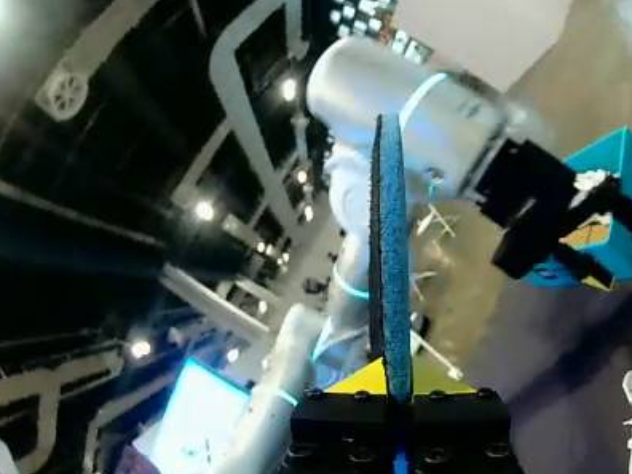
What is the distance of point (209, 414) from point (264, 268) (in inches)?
253.39

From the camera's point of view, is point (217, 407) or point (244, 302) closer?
point (217, 407)

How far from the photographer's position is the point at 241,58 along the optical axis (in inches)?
238.55

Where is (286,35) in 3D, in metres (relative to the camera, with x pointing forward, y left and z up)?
(6.659, 0.923, 4.482)

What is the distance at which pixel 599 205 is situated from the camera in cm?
19.6

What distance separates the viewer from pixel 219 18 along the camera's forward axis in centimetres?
507.9

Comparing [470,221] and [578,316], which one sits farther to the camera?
[470,221]

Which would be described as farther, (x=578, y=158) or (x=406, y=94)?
(x=578, y=158)

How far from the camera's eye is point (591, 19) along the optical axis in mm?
2704

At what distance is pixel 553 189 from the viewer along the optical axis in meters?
0.221

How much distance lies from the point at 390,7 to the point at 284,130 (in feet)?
13.129

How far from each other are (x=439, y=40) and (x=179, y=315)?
815.2 cm

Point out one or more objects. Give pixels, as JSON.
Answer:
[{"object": "insole", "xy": [391, 257]}]

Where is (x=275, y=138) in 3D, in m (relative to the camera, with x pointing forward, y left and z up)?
(8.273, 1.109, 2.470)

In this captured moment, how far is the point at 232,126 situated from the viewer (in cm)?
690.3

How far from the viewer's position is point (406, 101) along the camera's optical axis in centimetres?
26.7

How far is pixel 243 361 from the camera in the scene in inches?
251.87

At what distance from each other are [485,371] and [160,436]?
2.108 m
